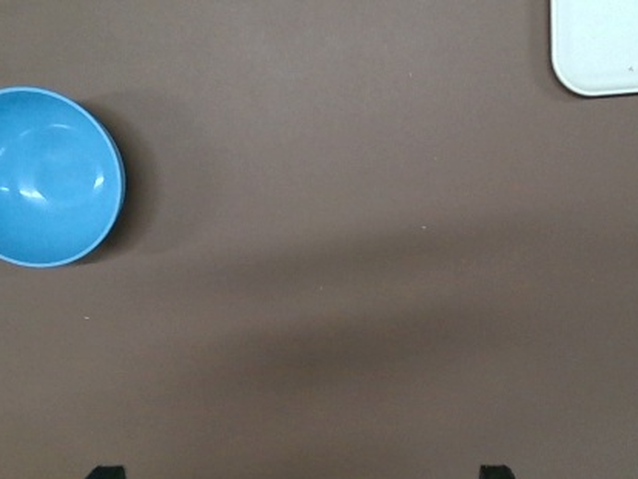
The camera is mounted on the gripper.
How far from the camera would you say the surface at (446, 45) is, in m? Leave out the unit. 0.48
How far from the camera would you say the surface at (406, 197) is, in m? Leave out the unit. 0.50
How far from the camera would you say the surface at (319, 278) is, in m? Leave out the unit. 0.51
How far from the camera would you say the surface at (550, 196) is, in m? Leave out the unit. 0.49
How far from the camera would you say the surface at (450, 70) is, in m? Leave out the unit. 0.48
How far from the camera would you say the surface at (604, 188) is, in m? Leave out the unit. 0.49
